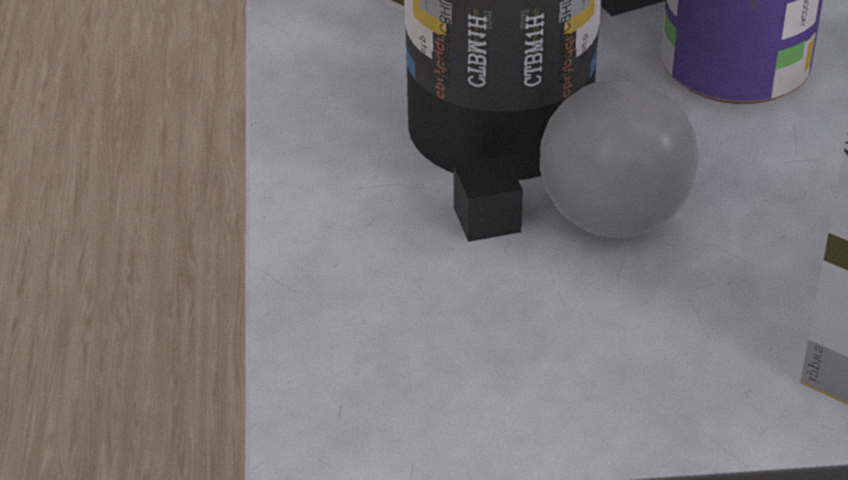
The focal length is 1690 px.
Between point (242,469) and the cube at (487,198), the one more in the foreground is the cube at (487,198).
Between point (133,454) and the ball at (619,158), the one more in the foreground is the ball at (619,158).
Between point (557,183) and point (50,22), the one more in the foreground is point (557,183).
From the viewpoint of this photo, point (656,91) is 714 millimetres away.
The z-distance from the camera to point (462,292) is 717 millimetres.
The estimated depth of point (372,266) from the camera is 730 millimetres.
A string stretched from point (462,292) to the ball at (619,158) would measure 88 millimetres.
